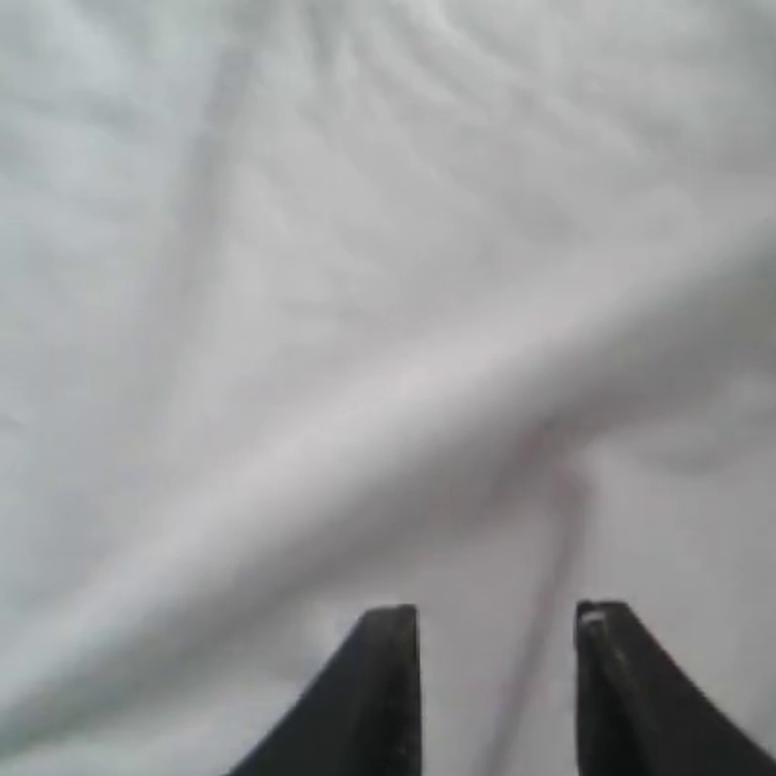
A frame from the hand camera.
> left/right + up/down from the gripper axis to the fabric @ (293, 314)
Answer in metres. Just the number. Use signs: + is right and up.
(-0.040, 0.026)
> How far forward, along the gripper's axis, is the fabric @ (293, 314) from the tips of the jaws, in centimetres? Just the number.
8.2
